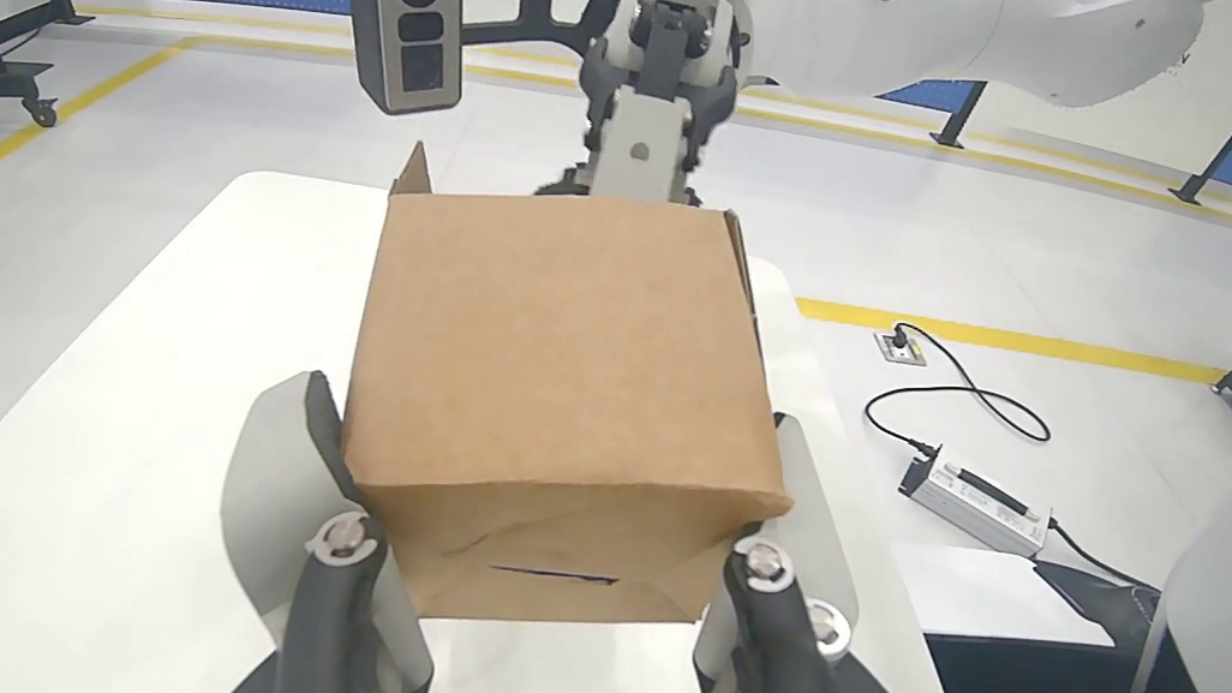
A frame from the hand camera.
I'm wondering whether the carton is less wide than 2.1in. Yes or no? no
At what distance from the camera does the carton appear? Give it in inches. about 4.3in
